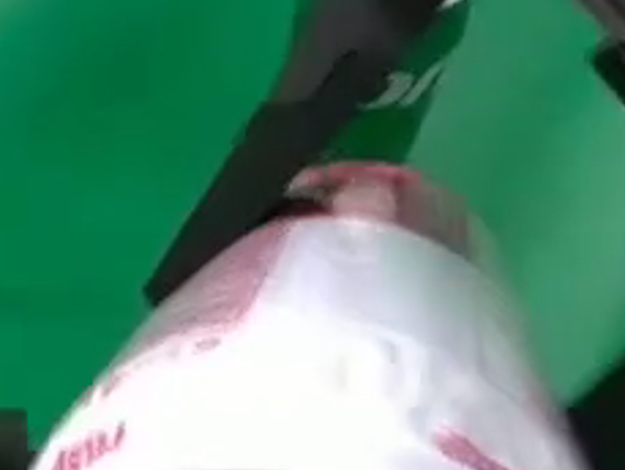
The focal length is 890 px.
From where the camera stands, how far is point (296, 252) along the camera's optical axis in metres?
0.117

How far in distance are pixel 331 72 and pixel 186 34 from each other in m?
0.343

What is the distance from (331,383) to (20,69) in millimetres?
388

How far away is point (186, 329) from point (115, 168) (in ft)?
1.080

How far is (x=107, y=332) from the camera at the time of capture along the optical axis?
37.7cm

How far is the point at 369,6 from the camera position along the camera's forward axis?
0.121m

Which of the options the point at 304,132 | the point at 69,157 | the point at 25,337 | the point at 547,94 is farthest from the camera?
the point at 547,94

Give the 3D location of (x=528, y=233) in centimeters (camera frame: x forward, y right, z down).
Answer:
(42.1, 10.0, 0.0)

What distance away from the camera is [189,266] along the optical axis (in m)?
0.134

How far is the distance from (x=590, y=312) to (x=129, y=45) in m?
0.256

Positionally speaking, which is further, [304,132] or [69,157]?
[69,157]

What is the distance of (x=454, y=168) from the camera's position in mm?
432

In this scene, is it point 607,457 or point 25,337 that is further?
point 25,337

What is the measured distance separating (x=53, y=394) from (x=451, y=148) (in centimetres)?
21.9

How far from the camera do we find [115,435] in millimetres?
81

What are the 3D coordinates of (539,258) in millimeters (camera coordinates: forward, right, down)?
(416, 104, 11)

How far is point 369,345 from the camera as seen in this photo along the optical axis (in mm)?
92

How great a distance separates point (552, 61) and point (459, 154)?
0.077m

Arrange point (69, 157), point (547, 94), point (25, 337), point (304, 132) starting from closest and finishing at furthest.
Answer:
point (304, 132), point (25, 337), point (69, 157), point (547, 94)

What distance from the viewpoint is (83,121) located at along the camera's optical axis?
1.383 feet

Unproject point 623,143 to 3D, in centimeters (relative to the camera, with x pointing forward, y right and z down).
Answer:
(44.9, 15.2, -4.4)

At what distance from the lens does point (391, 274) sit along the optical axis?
0.114 meters
